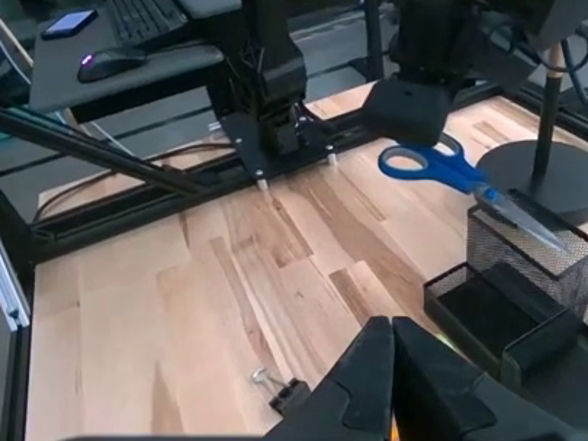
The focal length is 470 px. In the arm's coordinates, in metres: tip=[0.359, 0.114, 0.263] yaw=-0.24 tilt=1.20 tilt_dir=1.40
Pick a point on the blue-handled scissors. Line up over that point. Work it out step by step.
Blue-handled scissors: at (430, 163)
Going straight down, the gripper lands: below the image
Gap right in the image ≈ 0.033 m
Gap up in the image ≈ 0.297 m
Image right, in the arm's axes = (cos(yaw), sin(yaw)) = (cos(-0.24), sin(-0.24)) = (0.971, -0.238)
Image up, in the arm's axes = (-sin(yaw), cos(yaw)) = (0.238, 0.971)
Move = gap right × image right + gap up × image up = 0.033 × (0.971, -0.238) + 0.297 × (0.238, 0.971) = (0.103, 0.281) m
Goal = tip + move = (0.359, 0.114) + (0.103, 0.281) = (0.462, 0.395) m
Distance to move = √(0.103² + 0.281²) = 0.299 m
Lined up already (within 0.02 m)? 0.299 ≥ 0.02, so no
